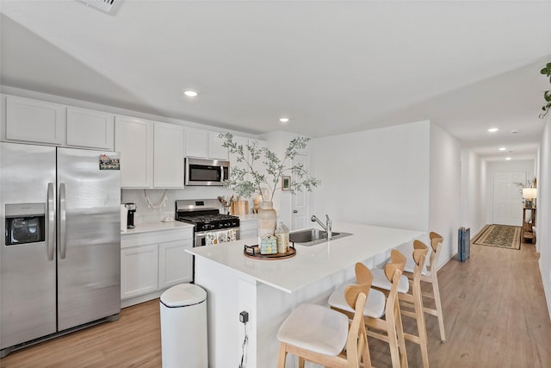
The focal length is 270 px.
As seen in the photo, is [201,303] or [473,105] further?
[473,105]

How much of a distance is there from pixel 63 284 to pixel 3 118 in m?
1.63

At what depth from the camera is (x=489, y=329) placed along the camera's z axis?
105 inches

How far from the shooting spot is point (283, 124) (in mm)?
4348

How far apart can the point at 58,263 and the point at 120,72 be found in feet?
5.99

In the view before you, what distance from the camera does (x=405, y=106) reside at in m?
3.34

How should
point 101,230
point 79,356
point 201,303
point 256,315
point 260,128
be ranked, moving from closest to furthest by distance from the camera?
1. point 256,315
2. point 201,303
3. point 79,356
4. point 101,230
5. point 260,128

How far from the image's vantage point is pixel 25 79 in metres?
2.61

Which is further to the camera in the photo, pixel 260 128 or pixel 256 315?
pixel 260 128

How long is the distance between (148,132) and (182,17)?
2.21 m

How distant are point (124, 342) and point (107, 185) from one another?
1.49 m

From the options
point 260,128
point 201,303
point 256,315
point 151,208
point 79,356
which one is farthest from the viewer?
point 260,128

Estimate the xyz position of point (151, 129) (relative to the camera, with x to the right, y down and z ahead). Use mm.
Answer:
(-1633, -712, 3553)

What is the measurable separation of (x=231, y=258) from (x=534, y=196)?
822 centimetres

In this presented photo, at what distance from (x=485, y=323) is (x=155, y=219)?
4.15 m

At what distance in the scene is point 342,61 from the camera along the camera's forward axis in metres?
2.18

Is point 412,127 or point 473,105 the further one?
point 412,127

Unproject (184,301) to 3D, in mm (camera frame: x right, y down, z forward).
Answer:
(-628, 810, 1871)

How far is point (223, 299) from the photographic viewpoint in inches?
74.7

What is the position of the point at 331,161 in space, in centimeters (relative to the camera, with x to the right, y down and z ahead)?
(110, -44, 527)

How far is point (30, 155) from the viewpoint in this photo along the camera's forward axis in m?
2.34

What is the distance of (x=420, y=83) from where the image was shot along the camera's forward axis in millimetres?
2600

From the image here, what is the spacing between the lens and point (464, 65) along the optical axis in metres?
2.21
